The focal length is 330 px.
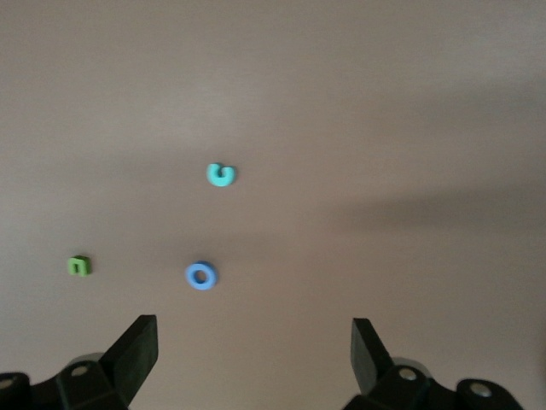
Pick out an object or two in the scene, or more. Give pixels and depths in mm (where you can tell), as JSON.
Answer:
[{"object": "blue ring letter", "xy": [202, 275]}, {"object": "small green letter", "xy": [79, 266], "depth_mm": 397}, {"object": "teal letter", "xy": [220, 175], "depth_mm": 333}]

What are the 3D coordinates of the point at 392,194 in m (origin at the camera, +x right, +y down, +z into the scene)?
(0.109, -0.013, 0.306)

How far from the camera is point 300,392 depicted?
0.394 m

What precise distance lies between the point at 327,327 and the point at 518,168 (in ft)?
0.777

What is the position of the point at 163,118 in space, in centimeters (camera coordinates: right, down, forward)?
(-11.2, -9.0, 33.0)

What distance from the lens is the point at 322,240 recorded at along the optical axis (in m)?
0.332

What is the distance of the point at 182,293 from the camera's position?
38.7cm

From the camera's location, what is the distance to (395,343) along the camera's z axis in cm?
35.0

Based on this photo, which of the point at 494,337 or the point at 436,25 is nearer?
the point at 436,25

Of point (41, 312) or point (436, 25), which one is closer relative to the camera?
point (436, 25)

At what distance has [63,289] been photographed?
1.387 feet

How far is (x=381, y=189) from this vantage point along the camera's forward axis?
0.307 meters

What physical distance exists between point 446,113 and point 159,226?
30.4cm

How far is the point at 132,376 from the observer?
0.125 m

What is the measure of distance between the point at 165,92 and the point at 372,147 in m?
0.205

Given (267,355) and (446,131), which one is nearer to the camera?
(446,131)

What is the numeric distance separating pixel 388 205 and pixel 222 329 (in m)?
0.237

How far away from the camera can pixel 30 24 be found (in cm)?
32.9
